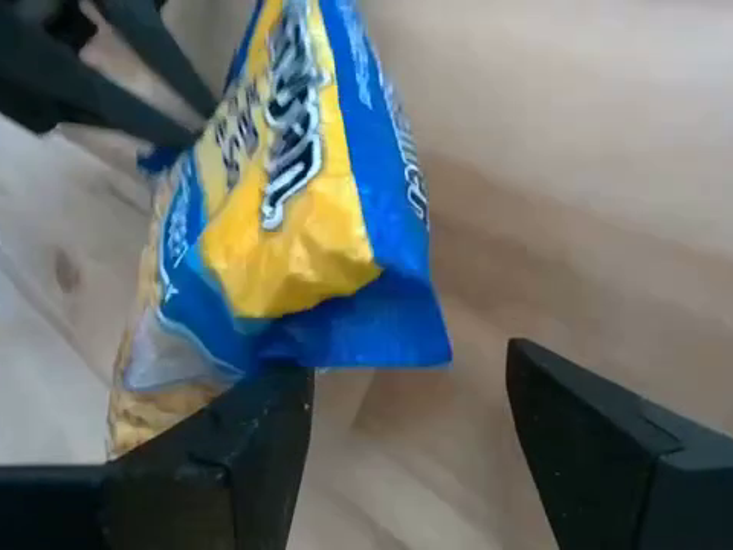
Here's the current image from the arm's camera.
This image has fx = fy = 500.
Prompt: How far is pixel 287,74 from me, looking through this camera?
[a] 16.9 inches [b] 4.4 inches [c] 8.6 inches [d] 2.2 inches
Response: b

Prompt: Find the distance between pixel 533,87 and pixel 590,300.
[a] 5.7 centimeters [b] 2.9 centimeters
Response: a

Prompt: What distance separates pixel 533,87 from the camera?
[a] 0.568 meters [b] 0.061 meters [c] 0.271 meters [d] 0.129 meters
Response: d

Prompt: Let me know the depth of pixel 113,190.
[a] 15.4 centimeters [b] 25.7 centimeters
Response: b

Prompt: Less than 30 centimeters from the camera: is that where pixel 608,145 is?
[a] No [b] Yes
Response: b

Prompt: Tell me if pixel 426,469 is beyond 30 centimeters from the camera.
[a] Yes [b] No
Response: b

